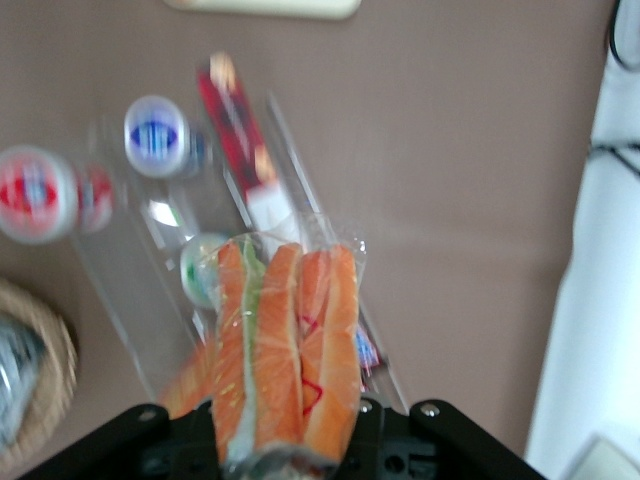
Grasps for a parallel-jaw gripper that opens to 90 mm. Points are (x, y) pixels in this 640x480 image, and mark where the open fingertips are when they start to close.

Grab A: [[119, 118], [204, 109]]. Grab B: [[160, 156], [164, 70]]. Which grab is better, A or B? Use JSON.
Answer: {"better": "A", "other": "finger_hits_object"}

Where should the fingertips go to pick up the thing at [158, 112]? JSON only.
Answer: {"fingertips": [[148, 184], [184, 104]]}

